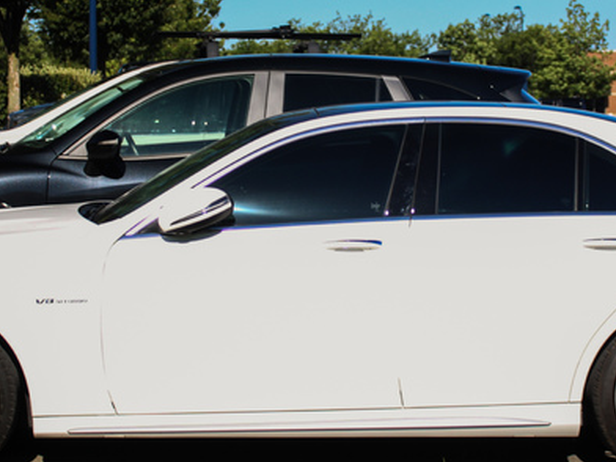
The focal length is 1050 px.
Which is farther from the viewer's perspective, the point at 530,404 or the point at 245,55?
the point at 245,55

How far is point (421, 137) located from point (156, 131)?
9.89 feet

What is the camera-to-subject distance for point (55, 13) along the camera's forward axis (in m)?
39.5

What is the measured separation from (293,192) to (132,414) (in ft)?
3.84

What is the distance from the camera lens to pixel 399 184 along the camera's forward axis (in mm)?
4607

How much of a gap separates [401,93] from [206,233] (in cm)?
311

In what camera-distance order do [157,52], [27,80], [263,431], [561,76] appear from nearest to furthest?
1. [263,431]
2. [27,80]
3. [157,52]
4. [561,76]

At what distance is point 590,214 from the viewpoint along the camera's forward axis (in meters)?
4.55

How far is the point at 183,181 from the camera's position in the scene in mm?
4640

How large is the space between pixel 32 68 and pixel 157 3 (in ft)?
24.6

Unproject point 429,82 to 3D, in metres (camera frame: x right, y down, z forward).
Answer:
(0.84, -1.02, 7.22)

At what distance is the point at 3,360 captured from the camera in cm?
445

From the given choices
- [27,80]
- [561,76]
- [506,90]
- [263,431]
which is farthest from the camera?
[561,76]

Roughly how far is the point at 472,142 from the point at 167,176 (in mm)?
1449

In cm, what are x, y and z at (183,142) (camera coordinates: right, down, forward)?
(-87, -62, 735)

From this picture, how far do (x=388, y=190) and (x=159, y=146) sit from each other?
9.96 ft

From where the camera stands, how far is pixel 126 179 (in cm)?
700

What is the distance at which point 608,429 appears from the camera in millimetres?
4428

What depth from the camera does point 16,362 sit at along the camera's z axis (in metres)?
4.51

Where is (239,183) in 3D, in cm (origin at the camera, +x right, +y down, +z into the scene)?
(-30, -21, 462)

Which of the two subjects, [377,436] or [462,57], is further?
[462,57]

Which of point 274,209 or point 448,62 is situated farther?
point 448,62

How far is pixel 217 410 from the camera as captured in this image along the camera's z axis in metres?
4.42
